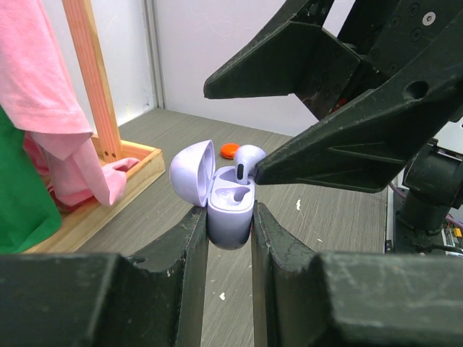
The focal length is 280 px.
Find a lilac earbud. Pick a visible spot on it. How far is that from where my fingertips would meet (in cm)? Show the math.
Where the fingertips would meet: at (227, 206), depth ≈ 14.9 cm
Lilac earbud: at (248, 157), depth ≈ 14.0 cm
Forward = object depth − fingertip depth = 14.0 − 14.9 = -0.9 cm
Right of the fingertips ≈ 1.0 cm
Down from the fingertips ≈ -2.5 cm
Distance = √(forward² + right² + down²) = √((-0.9)² + 1.0² + (-2.5)²) = 2.8 cm
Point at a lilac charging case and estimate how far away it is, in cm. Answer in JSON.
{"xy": [231, 226], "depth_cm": 11.9}
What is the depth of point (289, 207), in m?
0.525
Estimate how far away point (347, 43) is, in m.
0.182
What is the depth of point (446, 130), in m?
0.388
